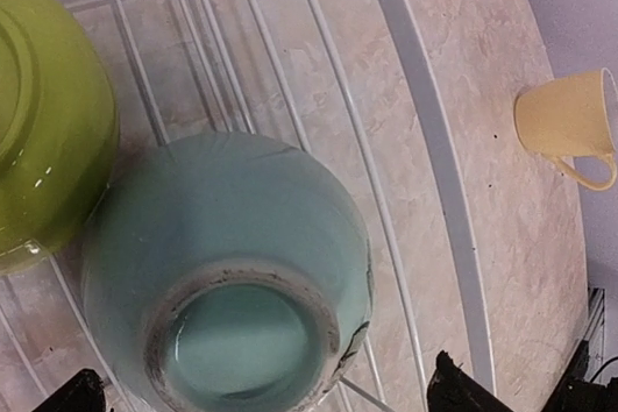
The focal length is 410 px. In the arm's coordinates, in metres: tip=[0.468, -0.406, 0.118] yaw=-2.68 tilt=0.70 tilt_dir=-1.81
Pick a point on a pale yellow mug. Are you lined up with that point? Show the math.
Pale yellow mug: pixel (568, 116)
Spot straight below the gripper: (240, 373)
Gap right in the image ≈ 0.338 m
Gap up in the image ≈ 0.120 m
Image right, in the arm's axes = (cos(yaw), sin(yaw)) = (cos(-2.68), sin(-2.68)) = (-0.895, -0.445)
Image up, in the arm's axes = (-sin(yaw), cos(yaw)) = (0.445, -0.895)
Move = gap right · image right + gap up · image up = 0.338 · (-0.895, -0.445) + 0.120 · (0.445, -0.895) = (-0.249, -0.258) m
New position = tip + move = (0.468, -0.406) + (-0.249, -0.258) = (0.219, -0.664) m
Distance to move = √((-0.249)² + (-0.258)²) = 0.359 m
Lined up (within 0.02 m)? 0.359 ≥ 0.02, so no
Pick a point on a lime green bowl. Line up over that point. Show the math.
Lime green bowl: pixel (1, 112)
Spot straight below the gripper: (240, 373)
Gap right in the image ≈ -0.063 m
Gap up in the image ≈ 0.074 m
Image right, in the arm's axes = (cos(yaw), sin(yaw)) = (cos(-2.68), sin(-2.68)) = (-0.895, -0.445)
Image up, in the arm's axes = (-sin(yaw), cos(yaw)) = (0.445, -0.895)
Move = gap right · image right + gap up · image up = -0.063 · (-0.895, -0.445) + 0.074 · (0.445, -0.895) = (0.089, -0.038) m
New position = tip + move = (0.468, -0.406) + (0.089, -0.038) = (0.557, -0.444) m
Distance to move = √(0.089² + (-0.038)²) = 0.097 m
Lined up to begin with (within 0.02 m)? 0.097 ≥ 0.02, so no
